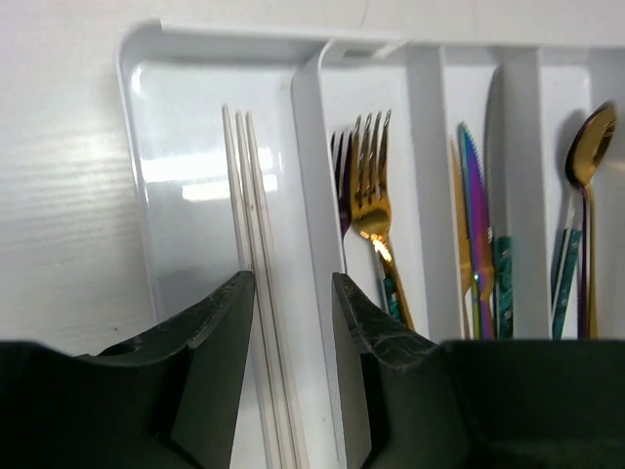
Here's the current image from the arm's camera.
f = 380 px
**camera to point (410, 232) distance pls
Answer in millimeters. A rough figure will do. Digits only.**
251

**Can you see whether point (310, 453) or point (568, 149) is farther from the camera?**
point (568, 149)

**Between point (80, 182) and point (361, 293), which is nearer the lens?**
point (361, 293)

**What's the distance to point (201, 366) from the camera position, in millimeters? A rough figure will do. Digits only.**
78

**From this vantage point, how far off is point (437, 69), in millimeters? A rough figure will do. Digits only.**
218

